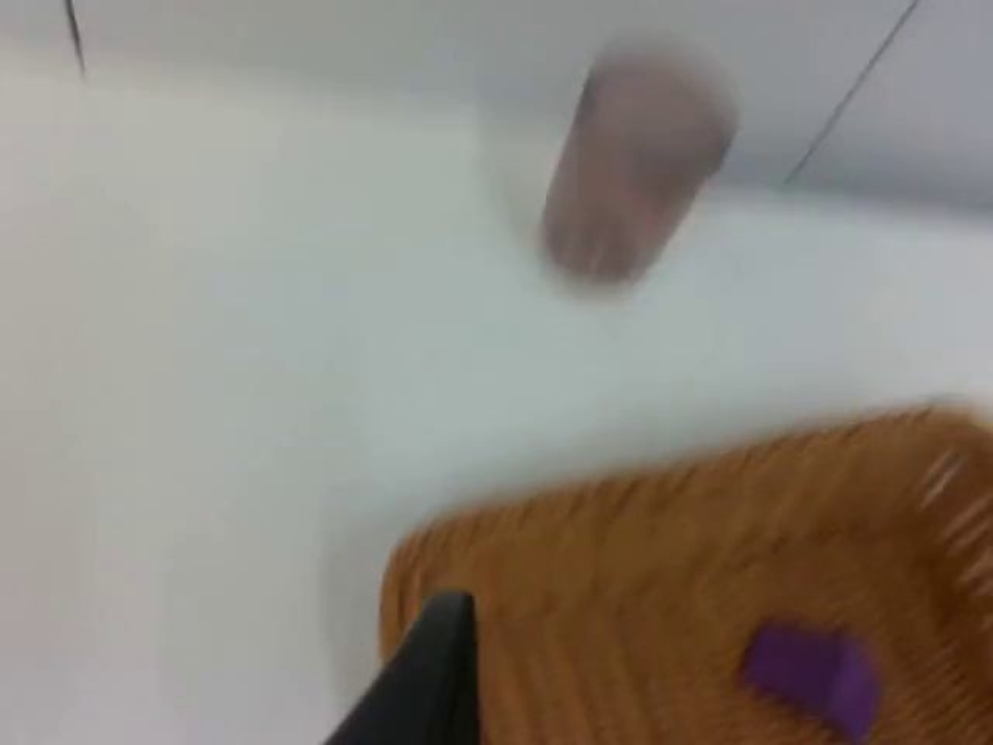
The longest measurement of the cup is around twelve centimetres.
